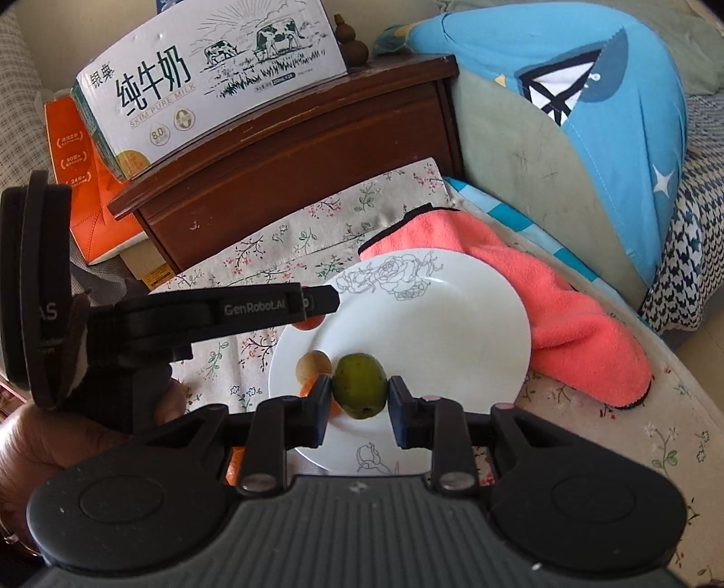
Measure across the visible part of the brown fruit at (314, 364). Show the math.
Real span ≈ 2.8 cm
Edge pixels: (295, 371), (329, 359)
Apparent span = √((329 − 295)² + (371 − 359)²) = 36 px
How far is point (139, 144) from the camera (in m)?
0.356
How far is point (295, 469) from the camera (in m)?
0.212
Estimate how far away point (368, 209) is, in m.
0.413
